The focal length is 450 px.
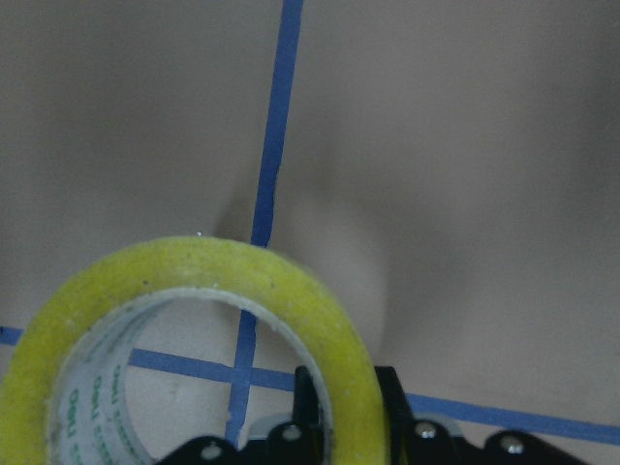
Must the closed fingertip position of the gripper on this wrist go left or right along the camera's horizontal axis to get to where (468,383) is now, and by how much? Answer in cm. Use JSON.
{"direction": "right", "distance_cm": 6.9}

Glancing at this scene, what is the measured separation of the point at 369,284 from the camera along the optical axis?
0.23 m

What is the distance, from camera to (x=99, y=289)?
13.1 centimetres

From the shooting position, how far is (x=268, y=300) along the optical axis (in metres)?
0.13

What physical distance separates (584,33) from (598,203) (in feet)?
0.27

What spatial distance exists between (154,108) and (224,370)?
0.14m

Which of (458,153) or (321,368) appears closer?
(321,368)

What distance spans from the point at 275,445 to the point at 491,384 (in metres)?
0.16

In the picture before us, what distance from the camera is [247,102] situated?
226mm

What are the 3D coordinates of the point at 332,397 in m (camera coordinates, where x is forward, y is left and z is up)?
(0.128, -0.006, -0.047)

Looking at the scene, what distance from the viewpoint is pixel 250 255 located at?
0.13 meters

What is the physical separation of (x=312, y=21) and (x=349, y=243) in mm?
110

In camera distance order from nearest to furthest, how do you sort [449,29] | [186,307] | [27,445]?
1. [27,445]
2. [449,29]
3. [186,307]

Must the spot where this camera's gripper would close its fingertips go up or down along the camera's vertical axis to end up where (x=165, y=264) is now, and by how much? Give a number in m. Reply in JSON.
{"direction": "up", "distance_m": 0.049}

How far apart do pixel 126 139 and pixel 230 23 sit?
0.08 metres

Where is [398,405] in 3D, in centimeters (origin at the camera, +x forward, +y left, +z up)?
(13.0, -2.5, -5.0)

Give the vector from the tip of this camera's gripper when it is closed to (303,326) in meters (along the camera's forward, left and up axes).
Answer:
(-0.032, 0.014, 0.031)

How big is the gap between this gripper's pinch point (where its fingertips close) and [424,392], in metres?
0.09

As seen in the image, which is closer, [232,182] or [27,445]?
[27,445]

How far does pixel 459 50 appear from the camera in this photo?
215mm

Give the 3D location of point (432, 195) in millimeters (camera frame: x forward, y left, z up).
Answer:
(223, -60, 19)

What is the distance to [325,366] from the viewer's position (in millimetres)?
129

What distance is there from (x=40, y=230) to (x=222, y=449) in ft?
0.63

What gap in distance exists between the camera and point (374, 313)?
0.23 metres

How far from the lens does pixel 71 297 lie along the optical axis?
13.1 centimetres

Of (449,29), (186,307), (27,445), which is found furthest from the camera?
(186,307)
